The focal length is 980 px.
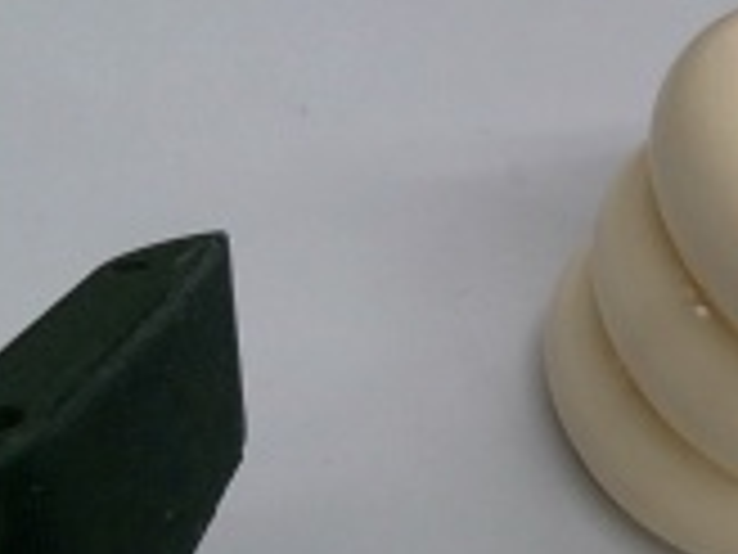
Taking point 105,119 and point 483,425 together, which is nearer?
point 483,425

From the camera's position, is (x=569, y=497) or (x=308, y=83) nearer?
(x=569, y=497)

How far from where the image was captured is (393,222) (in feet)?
0.870

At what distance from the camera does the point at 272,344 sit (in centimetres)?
23.5

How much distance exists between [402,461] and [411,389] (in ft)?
0.064

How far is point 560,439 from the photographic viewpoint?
0.231 metres

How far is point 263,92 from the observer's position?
28.8cm

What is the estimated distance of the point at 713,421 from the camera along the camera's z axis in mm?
180

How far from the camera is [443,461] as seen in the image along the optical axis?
0.222 meters

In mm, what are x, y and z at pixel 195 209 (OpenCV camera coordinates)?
(-42, -17, 256)

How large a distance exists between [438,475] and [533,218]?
8.9 centimetres

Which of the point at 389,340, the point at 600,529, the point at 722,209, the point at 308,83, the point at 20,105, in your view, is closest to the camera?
the point at 722,209

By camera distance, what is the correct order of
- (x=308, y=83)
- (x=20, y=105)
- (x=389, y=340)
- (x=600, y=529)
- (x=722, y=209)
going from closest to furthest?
(x=722, y=209), (x=600, y=529), (x=389, y=340), (x=20, y=105), (x=308, y=83)

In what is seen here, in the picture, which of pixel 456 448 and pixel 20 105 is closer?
pixel 456 448

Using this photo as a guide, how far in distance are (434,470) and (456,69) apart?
14.3cm

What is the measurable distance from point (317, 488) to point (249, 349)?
0.125ft

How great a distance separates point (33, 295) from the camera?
232 mm

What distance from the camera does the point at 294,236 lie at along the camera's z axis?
25.7 centimetres

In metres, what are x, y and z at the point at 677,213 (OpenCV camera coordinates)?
(0.057, -0.012, 0.174)

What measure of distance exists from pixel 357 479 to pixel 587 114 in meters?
0.153

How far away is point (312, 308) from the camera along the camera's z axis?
244 millimetres

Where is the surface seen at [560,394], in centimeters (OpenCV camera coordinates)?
(4.4, 2.7, 22.2)

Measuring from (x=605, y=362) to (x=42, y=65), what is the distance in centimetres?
17.1
